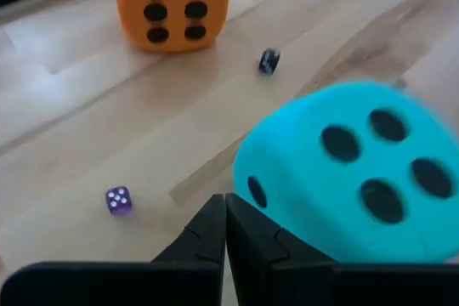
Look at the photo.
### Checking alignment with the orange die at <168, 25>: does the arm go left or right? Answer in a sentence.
With respect to the fingers, the orange die at <168, 25> is located on the left.

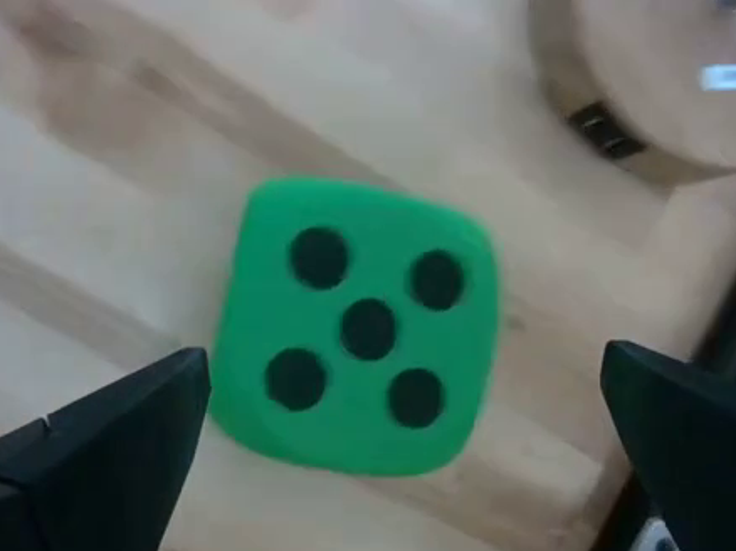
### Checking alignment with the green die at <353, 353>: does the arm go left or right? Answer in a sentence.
With respect to the fingers, the green die at <353, 353> is located on the left.

